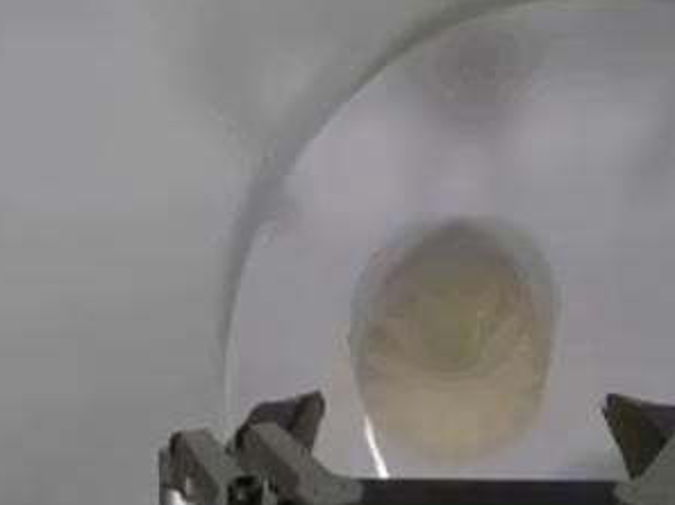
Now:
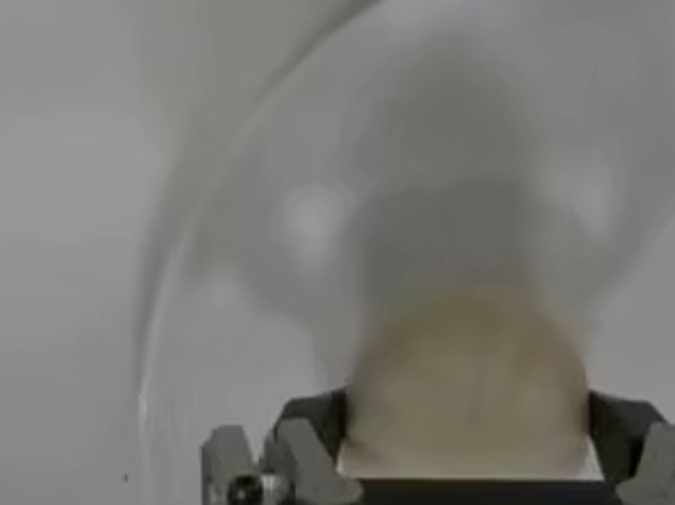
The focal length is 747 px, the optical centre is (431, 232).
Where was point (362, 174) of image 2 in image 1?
[411, 170]
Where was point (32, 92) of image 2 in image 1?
[159, 92]
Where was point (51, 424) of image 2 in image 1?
[153, 353]
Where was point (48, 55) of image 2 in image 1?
[174, 64]
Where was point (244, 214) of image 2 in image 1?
[318, 196]
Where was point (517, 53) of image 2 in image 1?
[540, 82]
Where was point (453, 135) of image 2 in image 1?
[485, 144]
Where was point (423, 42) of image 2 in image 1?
[466, 69]
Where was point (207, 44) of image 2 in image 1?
[296, 62]
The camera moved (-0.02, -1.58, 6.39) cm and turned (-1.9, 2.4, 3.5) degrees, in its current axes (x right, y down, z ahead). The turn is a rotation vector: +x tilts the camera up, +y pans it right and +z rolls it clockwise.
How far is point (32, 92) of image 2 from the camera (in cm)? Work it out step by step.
Same point in image 1: (159, 92)
Lens distortion: small
With the camera's turn undone = (159, 92) rotated by (1.9, -2.4, -3.5) degrees = (112, 82)
Parallax in x = 112 - 32 = 80 px
Pixels from centre = 112 - 431 = -319 px
Depth = (focal length * move right - pixels from centre * move ahead) / parallax = (747 * (-0.02) - (-319) * 6.39) / 80 = (-14.94 - (-2038.41)) / 80 = 2023.47 / 80 = 25.3 cm
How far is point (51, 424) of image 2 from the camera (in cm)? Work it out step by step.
Same point in image 1: (153, 353)
Lens distortion: small
With the camera's turn undone = (153, 353) rotated by (1.9, -2.4, -3.5) degrees = (126, 347)
Parallax in y = 347 - 424 = -77 px
Pixels from centre = 347 - 232 = 115 px
Depth = (focal length * move down - pixels from centre * move ahead) / parallax = (747 * (-1.58) - 115 * 6.39) / (-77) = (-1180.26 - 734.85) / (-77) = -1915.11 / (-77) = 24.9 cm
